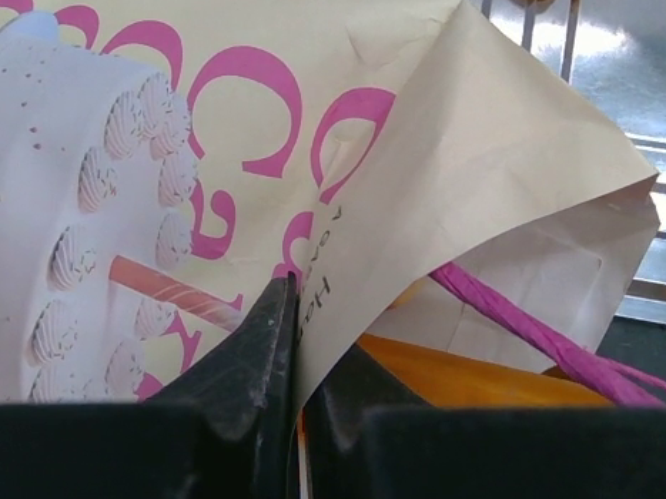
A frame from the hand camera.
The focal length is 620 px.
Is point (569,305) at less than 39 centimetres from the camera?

Yes.

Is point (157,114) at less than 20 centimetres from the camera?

Yes.

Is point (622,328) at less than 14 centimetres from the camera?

No.

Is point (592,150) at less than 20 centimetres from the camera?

Yes.

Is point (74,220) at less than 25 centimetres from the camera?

Yes.

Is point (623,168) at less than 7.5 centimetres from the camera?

No.

